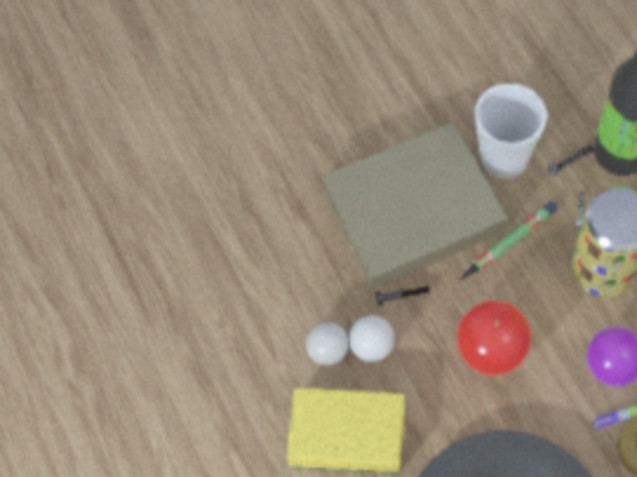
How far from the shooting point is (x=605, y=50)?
55.85 inches

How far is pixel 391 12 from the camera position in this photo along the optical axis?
145.3 cm

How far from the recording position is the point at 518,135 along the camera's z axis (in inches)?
53.61

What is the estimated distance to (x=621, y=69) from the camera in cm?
122.7

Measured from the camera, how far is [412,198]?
1.319 metres
